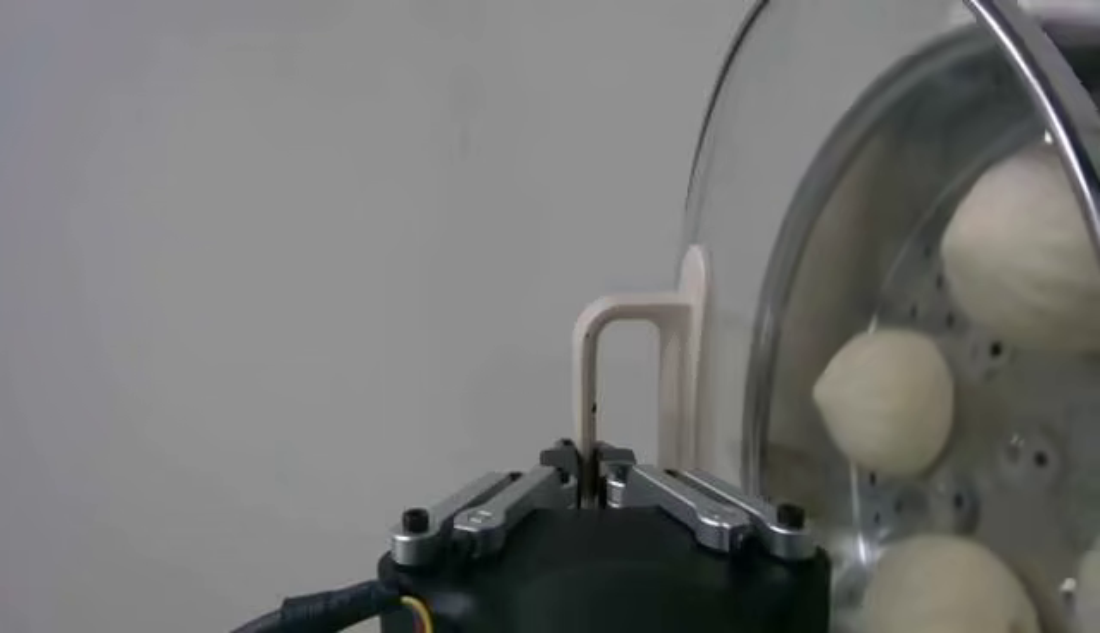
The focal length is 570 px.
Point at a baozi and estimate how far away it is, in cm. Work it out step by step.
Pixel: (886, 394)
Edges: (883, 329), (883, 475)
Size in pixels = 475 - 329 = 146 px
Physical size ≈ 7.6 cm
Depth = focal length · physical size / size in pixels = 570 · 7.6 / 146 = 29.7 cm
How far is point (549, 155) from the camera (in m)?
0.49
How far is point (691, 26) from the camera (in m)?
0.48
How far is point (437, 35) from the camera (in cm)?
48.2
